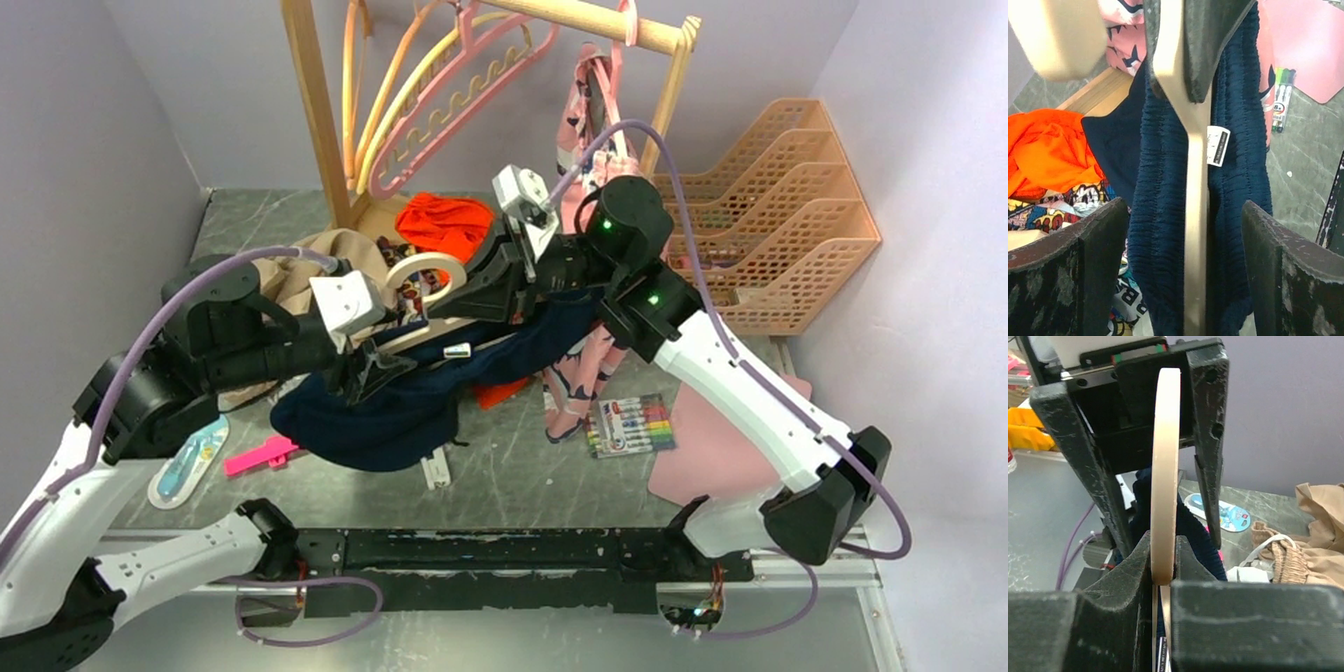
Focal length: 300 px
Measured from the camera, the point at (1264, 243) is 9.4 cm away.
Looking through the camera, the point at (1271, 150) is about 54.1 cm away.
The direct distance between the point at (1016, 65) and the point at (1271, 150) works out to 59.5 cm.
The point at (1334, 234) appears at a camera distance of 46.2 cm.
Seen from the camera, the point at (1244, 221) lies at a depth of 12.7 cm.
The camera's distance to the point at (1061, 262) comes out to 7.7 cm.
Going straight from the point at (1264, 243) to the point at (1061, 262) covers 5.9 cm.
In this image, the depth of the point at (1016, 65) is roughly 70.9 cm.
